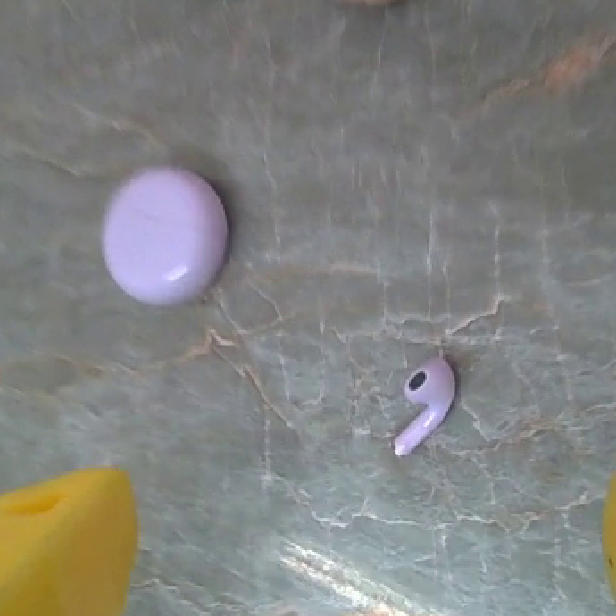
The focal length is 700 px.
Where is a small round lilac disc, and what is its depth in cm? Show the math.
Position in the image: (166, 224)
Edge pixels: (164, 168), (164, 304)
Size in pixels = 304 − 168 = 136 px
Physical size ≈ 4.8 cm
Distance from the camera = focal length × physical size ÷ size in pixels = 700 × 4.8 ÷ 136 = 24.7 cm
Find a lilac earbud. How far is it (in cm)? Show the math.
Position in the image: (427, 386)
Edge pixels: (419, 443), (435, 357)
Size in pixels = √((435 − 419)² + (443 − 357)²) = 87 px
Physical size ≈ 2.7 cm
Distance from the camera = focal length × physical size ÷ size in pixels = 700 × 2.7 ÷ 87 = 21.7 cm
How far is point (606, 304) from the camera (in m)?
0.20
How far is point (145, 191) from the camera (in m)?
0.25
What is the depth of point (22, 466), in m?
0.29
